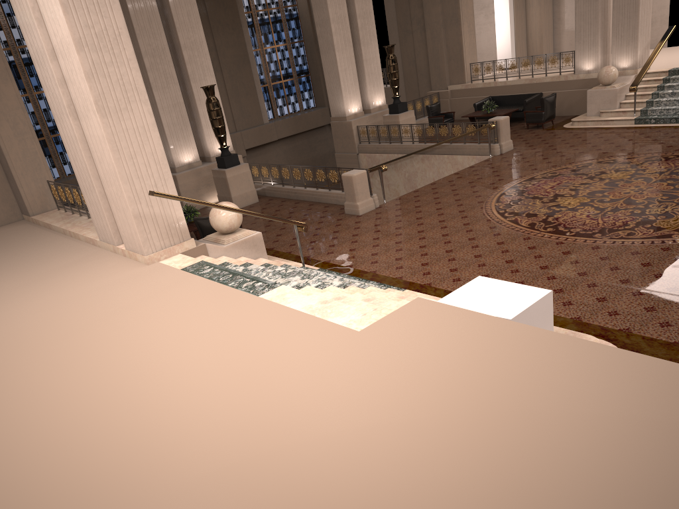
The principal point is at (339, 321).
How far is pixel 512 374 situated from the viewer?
4.01m

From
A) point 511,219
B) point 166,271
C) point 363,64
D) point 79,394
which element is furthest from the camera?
point 363,64

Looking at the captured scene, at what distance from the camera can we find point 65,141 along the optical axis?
8331mm

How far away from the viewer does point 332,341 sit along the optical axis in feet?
16.1

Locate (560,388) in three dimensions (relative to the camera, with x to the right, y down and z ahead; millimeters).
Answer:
(1423, 433, 3759)

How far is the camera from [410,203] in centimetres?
1184

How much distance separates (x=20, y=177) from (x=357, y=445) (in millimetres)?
10998

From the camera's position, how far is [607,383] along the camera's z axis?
12.2ft

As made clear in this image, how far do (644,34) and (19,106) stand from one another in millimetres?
15091

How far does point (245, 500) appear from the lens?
3346 mm

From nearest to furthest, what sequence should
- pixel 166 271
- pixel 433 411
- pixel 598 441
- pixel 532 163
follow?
pixel 598 441 < pixel 433 411 < pixel 166 271 < pixel 532 163

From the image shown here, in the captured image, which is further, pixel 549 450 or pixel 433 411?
pixel 433 411

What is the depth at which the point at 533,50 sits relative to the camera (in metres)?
22.4

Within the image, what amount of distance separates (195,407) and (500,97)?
56.4ft

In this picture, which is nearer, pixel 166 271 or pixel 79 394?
pixel 79 394

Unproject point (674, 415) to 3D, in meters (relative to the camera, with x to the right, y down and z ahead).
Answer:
(1.92, 0.54, 3.34)

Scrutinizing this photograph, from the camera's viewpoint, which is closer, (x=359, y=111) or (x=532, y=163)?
(x=532, y=163)

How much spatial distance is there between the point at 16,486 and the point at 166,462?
1032 millimetres

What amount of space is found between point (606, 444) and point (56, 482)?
3411mm

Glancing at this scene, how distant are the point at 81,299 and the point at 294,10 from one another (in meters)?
21.0

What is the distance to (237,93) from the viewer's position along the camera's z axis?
880 inches

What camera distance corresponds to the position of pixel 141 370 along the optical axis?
5079 millimetres

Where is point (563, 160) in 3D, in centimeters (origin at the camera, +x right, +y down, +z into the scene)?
(486, -349, 1266)
